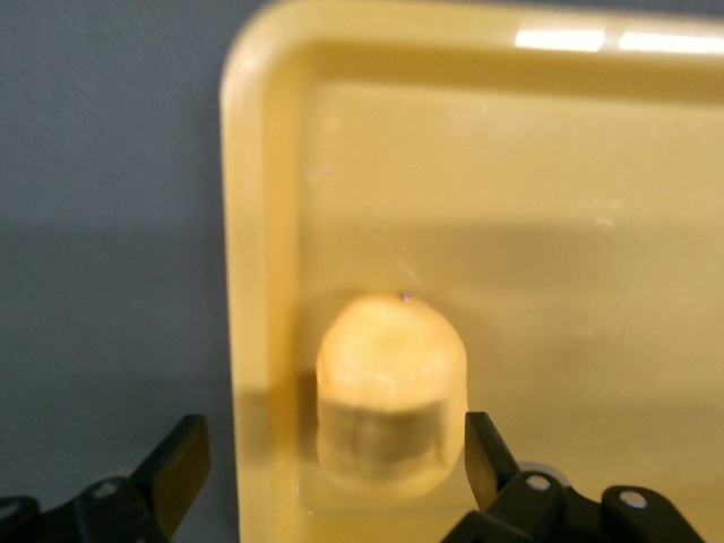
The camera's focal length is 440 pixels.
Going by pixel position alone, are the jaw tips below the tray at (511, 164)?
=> yes
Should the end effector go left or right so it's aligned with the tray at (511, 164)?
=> right
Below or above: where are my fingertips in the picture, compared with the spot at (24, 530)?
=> above
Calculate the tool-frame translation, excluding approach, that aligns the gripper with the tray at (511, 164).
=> 7.6 cm right / 10.9 cm up
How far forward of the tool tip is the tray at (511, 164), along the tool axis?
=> 4.2 cm
